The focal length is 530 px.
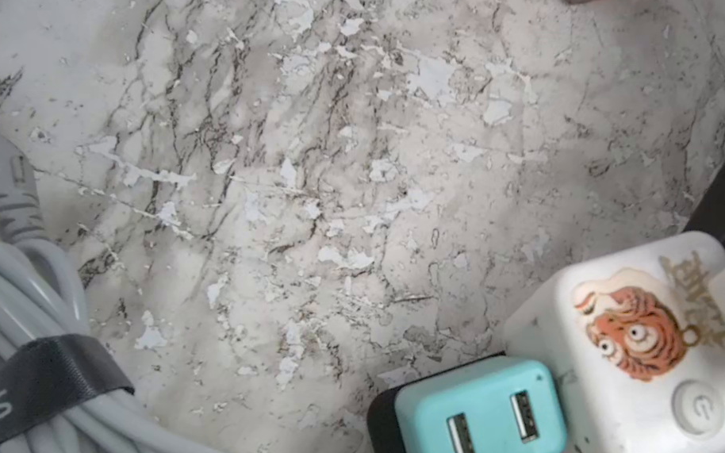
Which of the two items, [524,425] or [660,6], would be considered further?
[660,6]

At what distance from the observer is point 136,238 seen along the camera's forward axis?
0.24 metres

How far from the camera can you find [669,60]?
0.28m

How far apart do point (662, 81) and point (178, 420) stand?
0.28 meters

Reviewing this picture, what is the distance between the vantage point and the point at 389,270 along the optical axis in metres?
0.23

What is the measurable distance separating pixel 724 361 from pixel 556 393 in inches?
1.78

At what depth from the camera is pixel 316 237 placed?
0.790 ft

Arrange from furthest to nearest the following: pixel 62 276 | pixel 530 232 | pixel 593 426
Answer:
pixel 530 232
pixel 62 276
pixel 593 426

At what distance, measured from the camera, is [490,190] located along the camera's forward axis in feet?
0.81

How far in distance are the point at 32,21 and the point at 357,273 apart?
7.20 inches

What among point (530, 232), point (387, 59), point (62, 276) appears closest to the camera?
point (62, 276)

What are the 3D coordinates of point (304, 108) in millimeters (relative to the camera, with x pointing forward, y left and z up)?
(268, 24, 50)

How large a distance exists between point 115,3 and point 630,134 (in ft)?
0.83

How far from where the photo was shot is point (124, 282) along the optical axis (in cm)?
23.5

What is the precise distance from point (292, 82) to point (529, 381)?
0.617ft

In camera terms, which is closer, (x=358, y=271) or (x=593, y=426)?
(x=593, y=426)

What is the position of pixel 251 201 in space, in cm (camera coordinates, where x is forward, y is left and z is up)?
(24.8, 4.5, 0.8)

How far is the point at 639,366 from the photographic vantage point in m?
0.12

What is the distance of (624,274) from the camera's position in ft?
0.43

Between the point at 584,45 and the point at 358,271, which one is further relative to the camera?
the point at 584,45

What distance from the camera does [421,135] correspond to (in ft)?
0.85

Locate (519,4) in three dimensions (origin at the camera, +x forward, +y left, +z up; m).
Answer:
(0.293, -0.087, 0.110)

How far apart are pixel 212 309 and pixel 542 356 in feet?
0.46
